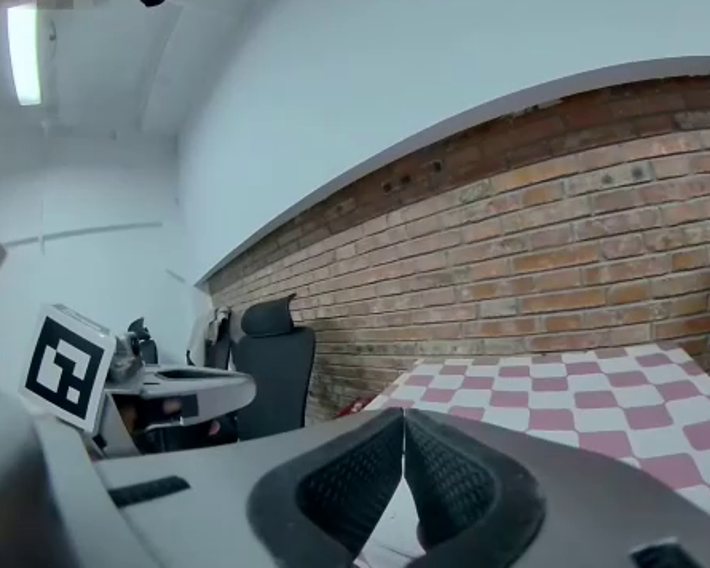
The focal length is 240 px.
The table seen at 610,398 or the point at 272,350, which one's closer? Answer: table seen at 610,398
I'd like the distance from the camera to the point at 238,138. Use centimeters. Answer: 123.9
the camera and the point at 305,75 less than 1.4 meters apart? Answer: yes
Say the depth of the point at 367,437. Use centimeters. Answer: 7.5
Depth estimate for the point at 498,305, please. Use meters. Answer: 0.614
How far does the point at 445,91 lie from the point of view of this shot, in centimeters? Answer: 49.0
